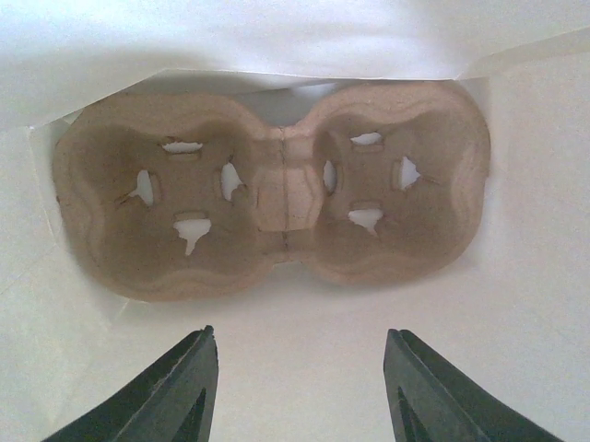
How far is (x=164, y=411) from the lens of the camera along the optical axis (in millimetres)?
63

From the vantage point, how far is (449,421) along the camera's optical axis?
58 millimetres

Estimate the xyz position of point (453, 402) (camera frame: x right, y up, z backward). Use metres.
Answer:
(0.026, -0.029, -0.057)

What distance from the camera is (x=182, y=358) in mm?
74

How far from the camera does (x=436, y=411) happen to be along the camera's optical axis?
0.207 ft

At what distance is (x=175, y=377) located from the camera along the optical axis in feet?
0.223

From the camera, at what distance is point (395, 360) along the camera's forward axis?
3.41 inches

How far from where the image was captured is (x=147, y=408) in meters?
0.057

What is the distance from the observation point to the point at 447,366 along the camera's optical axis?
0.069m

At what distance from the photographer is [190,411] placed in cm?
7.8

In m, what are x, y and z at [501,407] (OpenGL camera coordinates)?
(0.033, -0.029, -0.055)

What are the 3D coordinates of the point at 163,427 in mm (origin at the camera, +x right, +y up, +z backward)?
(-22, -36, -63)
